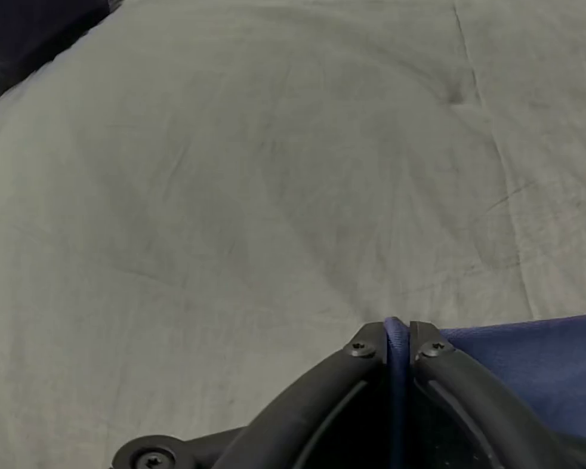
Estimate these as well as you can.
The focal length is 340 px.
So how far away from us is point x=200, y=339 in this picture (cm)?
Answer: 17.1 cm.
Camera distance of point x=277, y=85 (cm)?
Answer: 25.8 cm.
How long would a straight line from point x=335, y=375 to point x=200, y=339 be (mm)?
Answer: 106 mm.
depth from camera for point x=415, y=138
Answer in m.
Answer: 0.197 m.
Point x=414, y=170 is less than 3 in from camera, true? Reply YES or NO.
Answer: NO.
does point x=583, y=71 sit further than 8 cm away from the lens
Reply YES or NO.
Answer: YES.
